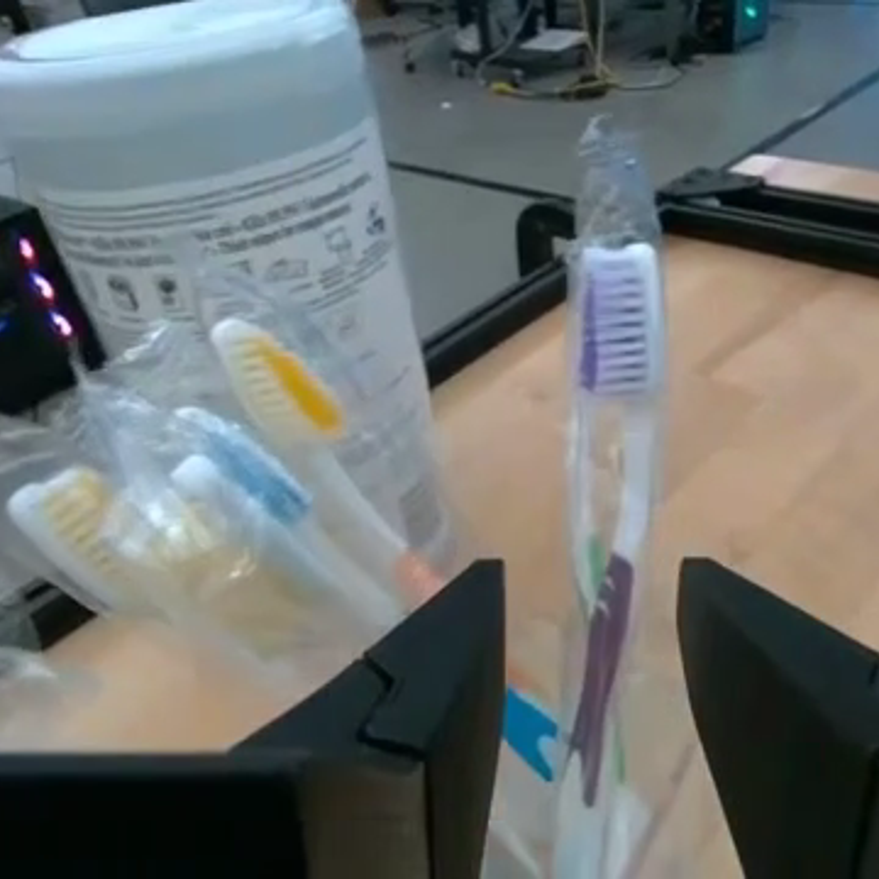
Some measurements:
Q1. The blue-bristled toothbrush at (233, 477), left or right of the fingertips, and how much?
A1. It's 6.2 cm to the left.

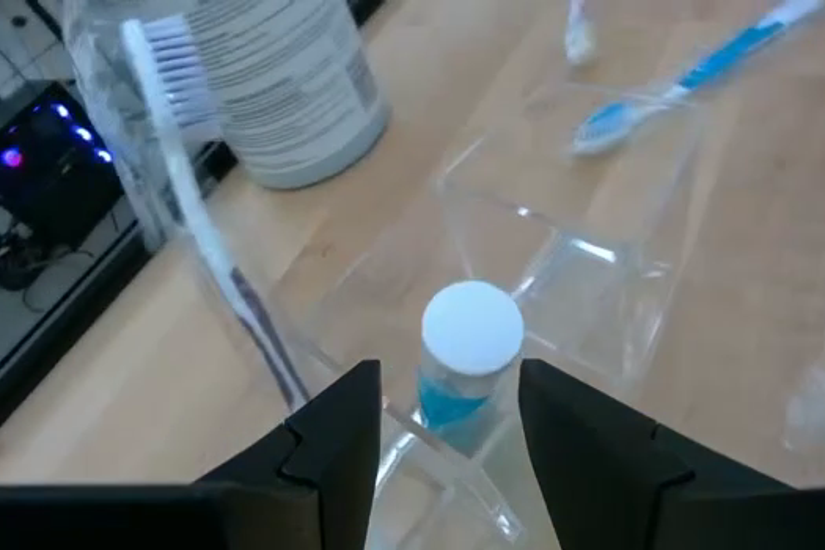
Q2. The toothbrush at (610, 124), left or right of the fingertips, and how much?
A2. It's 10.1 cm to the right.

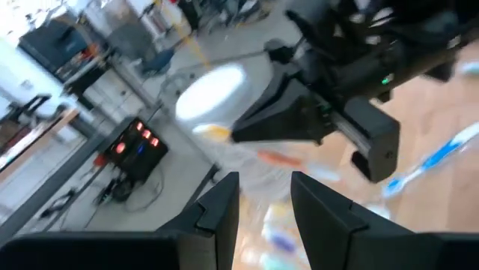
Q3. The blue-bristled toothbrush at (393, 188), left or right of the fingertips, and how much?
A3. It's 19.6 cm to the right.

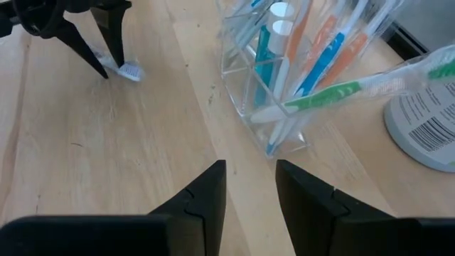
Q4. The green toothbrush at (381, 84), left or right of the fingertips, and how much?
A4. It's 8.3 cm to the right.

